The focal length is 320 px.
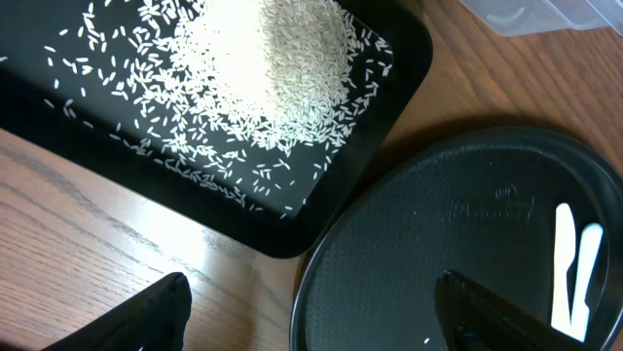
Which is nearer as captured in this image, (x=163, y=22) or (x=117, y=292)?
(x=163, y=22)

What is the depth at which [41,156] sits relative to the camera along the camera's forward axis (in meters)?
0.22

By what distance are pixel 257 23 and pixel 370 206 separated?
16.4 cm

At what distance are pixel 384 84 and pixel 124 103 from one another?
189 mm

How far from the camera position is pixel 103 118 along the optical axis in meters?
0.22

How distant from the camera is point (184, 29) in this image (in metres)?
0.21

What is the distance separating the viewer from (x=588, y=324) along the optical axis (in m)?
0.35

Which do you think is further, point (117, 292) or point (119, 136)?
point (117, 292)

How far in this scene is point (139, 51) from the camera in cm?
21.1

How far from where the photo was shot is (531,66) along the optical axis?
26.5 centimetres

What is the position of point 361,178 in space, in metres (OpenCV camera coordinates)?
(0.040, 0.002, 0.266)

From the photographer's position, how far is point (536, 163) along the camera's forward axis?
28.5 cm

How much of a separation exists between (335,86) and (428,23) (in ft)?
0.29

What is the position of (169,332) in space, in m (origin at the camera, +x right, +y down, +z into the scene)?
(-0.038, 0.041, 0.083)

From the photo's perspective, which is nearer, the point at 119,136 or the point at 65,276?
the point at 119,136

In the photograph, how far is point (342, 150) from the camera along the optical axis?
9.91 inches

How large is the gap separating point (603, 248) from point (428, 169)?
227 millimetres

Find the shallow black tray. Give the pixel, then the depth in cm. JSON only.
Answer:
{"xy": [282, 229], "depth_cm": 25.6}
